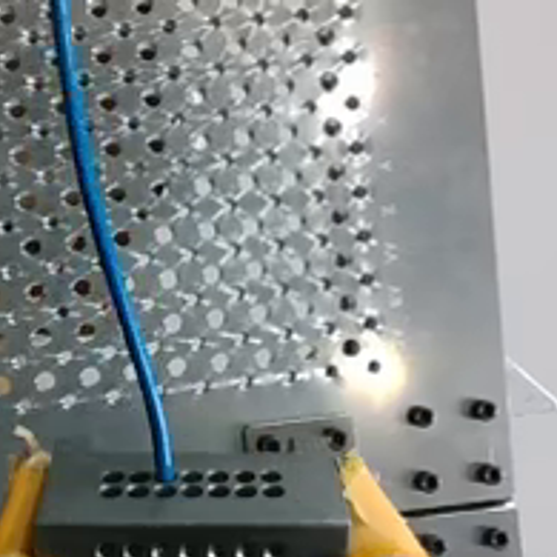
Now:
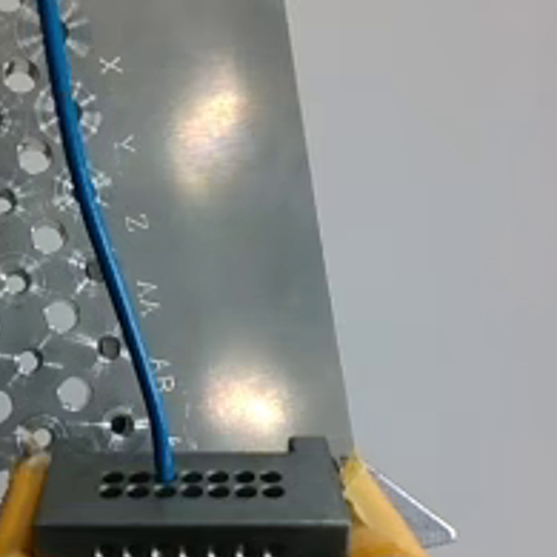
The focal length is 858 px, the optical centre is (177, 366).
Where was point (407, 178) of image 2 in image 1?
[547, 187]
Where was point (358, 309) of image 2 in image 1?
[510, 266]
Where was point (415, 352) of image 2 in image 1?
[544, 294]
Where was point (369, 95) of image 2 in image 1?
[527, 136]
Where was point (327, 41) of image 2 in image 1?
[503, 103]
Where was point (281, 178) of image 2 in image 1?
[470, 187]
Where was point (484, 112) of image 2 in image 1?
out of view
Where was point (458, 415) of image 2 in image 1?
out of view
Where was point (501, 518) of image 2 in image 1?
out of view
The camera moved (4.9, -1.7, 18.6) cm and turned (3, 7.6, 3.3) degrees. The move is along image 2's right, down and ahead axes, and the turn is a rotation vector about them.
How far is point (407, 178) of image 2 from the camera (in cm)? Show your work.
Match in image 1: (547, 187)
Lens distortion: small
Corrected for the turn = (547, 187) rotated by (-3, -7.6, -3.3) degrees = (407, 224)
Parallax in y = 224 − 178 = 46 px
Pixels from centre = 224 − 366 = -142 px
Depth = (focal length × move down − pixels from centre × move ahead) ÷ parallax = (858 × (-1.7) − (-142) × 18.6) ÷ 46 = (-1458.6 − (-2641.2)) ÷ 46 = 1182.6 ÷ 46 = 25.7 cm
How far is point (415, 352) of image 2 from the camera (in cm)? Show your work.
Match in image 1: (544, 294)
Lens distortion: small
Corrected for the turn = (544, 294) rotated by (-3, -7.6, -3.3) degrees = (412, 325)
Parallax in y = 325 − 352 = -27 px
Pixels from centre = 325 − 366 = -41 px
Depth = (focal length × move down − pixels from centre × move ahead) ÷ parallax = (858 × (-1.7) − (-41) × 18.6) ÷ (-27) = (-1458.6 − (-762.6)) ÷ (-27) = -696 ÷ (-27) = 25.8 cm
